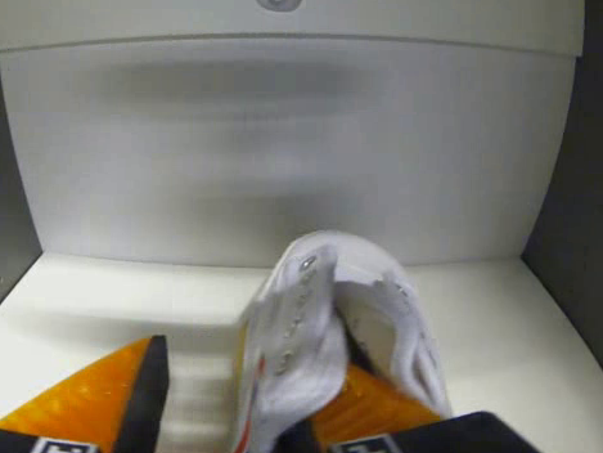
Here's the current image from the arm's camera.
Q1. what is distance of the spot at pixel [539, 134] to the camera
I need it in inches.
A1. 8.7

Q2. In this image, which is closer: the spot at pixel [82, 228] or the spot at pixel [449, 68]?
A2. spot at pixel [449, 68]

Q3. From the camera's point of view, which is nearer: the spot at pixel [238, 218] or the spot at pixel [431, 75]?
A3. spot at pixel [431, 75]

